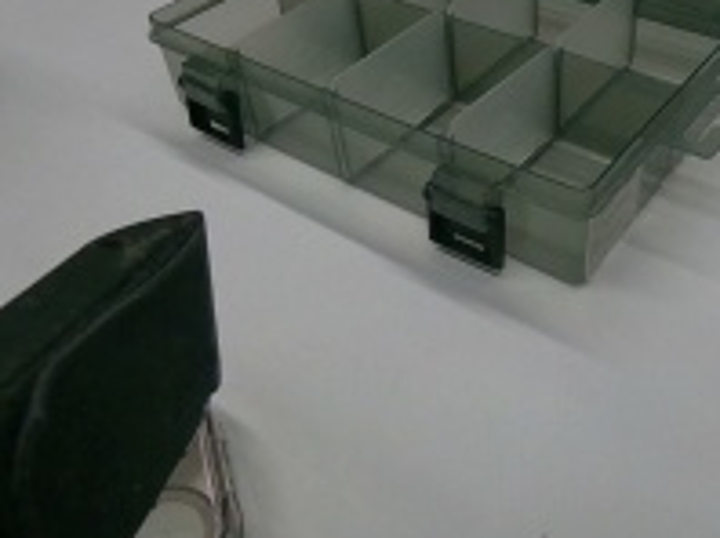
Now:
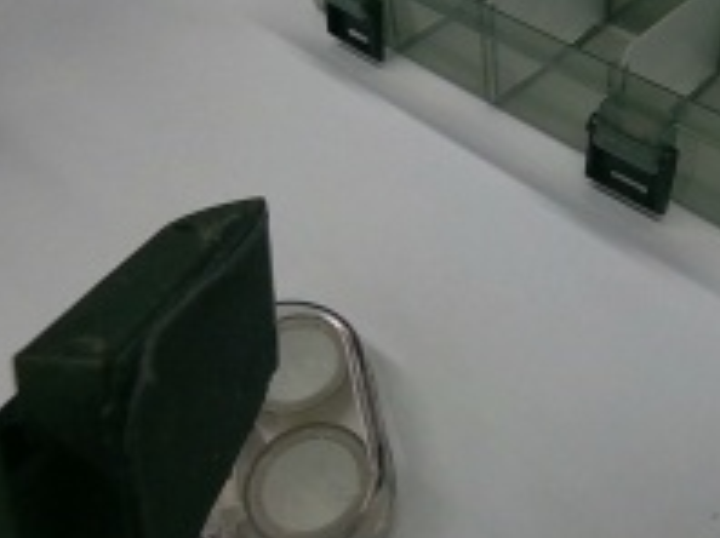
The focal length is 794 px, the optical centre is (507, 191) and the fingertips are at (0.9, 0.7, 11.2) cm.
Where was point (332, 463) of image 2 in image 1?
[180, 523]
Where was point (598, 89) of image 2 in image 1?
[431, 159]
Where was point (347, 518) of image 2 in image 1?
out of view
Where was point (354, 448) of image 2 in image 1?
[201, 507]
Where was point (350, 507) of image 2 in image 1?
out of view
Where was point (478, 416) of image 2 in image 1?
[327, 468]
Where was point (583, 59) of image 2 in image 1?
[420, 135]
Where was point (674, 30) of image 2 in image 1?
[500, 102]
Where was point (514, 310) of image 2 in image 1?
[362, 368]
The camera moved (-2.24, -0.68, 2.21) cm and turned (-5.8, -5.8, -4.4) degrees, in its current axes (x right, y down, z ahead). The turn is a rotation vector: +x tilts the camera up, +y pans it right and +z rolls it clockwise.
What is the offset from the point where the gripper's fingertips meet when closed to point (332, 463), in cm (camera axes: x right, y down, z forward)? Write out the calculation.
In image 1: (180, 523)
Lens distortion: small
Corrected for the turn = (180, 523) rotated by (5.8, 5.8, 4.4) degrees = (260, 401)
Disparity in x = 260 − 332 = -72 px
Pixels from centre = 260 − 507 = -247 px
Depth = (focal length × move right − pixels from centre × move ahead) / disparity = (794 × (-2.24) − (-247) × 2.21) / (-72) = (-1778.56 − (-545.87)) / (-72) = -1232.69 / (-72) = 17.1 cm
Right of the camera = (x − centre x) × depth / focal length = (332 − 507) × 17.1 / 794 = -3.8 cm
Down from the camera = (y − centre y) × depth / focal length = (463 − 191) × 17.1 / 794 = 5.9 cm
Offset = (right, down, depth) − fingertips = (-3.8, 5.9, 17.1) − (0.9, 0.7, 11.2) = (-4.7, 5.2, 5.9) cm
Would the fingertips close on that exact spot? no
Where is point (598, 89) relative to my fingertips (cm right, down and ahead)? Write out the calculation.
In image 1: (431, 159)
Lens distortion: small
Corrected for the turn = (431, 159) rotated by (5.8, 5.8, 4.4) degrees = (517, 76)
Disparity in x = 517 − 598 = -81 px
Pixels from centre = 517 − 507 = 10 px
Depth = (focal length × move right − pixels from centre × move ahead) / disparity = (794 × (-2.24) − 10 × 2.21) / (-81) = (-1778.56 − 22.1) / (-81) = -1800.66 / (-81) = 22.2 cm
Right of the camera = (x − centre x) × depth / focal length = (598 − 507) × 22.2 / 794 = 2.5 cm
Down from the camera = (y − centre y) × depth / focal length = (89 − 191) × 22.2 / 794 = -2.9 cm
Offset = (right, down, depth) − fingertips = (2.5, -2.9, 22.2) − (0.9, 0.7, 11.2) = (1.6, -3.6, 11.0) cm
Would the fingertips close on that exact spot? no
